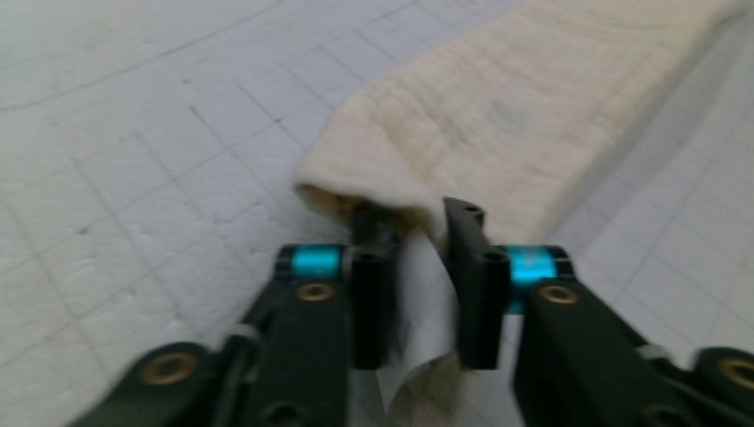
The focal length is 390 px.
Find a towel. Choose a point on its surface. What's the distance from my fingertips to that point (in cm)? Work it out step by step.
Where the fingertips would meet: at (410, 239), depth ≈ 11.4 cm
Towel: at (415, 139), depth ≈ 10.5 cm
Forward = object depth - fingertip depth = 10.5 - 11.4 = -0.9 cm
Right of the fingertips ≈ 0.1 cm
Down from the fingertips ≈ -2.7 cm
Total distance = √(forward² + right² + down²) = √((-0.9)² + 0.1² + (-2.7)²) = 2.8 cm
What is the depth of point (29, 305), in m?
0.099
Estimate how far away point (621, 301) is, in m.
0.116
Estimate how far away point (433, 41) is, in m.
0.175
